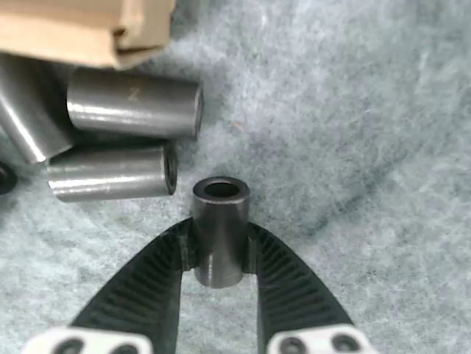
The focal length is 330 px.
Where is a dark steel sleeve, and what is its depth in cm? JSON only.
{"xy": [221, 220], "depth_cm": 10.0}
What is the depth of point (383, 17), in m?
0.10
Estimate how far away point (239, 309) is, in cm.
13.4
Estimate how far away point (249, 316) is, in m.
0.14
